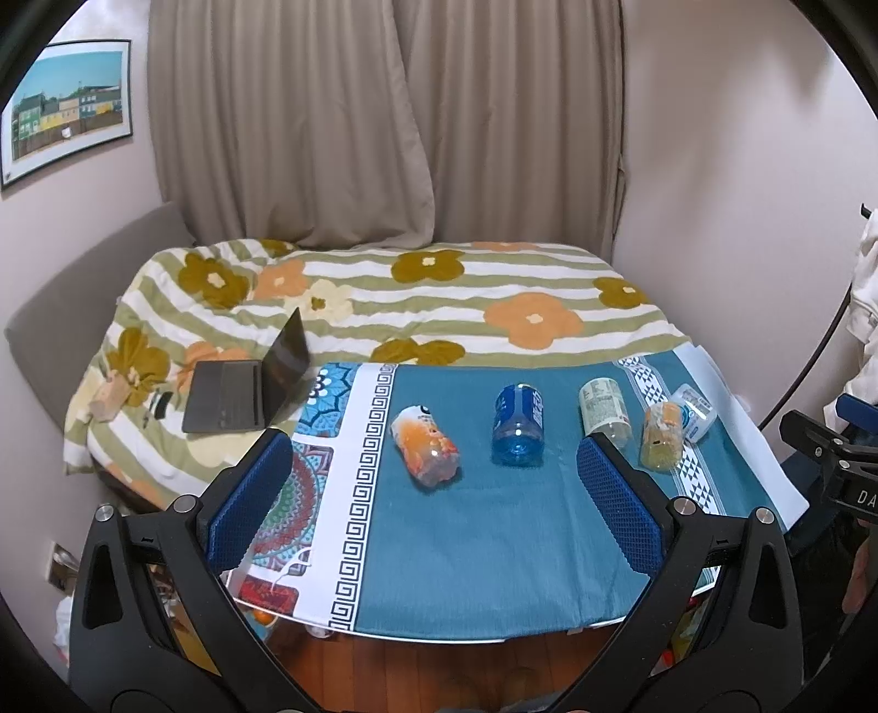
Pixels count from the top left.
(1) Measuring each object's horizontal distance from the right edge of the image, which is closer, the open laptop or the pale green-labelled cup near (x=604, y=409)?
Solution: The pale green-labelled cup
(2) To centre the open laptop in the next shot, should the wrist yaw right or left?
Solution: Left
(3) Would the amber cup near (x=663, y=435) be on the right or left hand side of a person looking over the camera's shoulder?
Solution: Right
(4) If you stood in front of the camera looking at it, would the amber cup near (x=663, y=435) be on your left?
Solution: Yes
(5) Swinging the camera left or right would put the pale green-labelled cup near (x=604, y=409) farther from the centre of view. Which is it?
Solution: Left
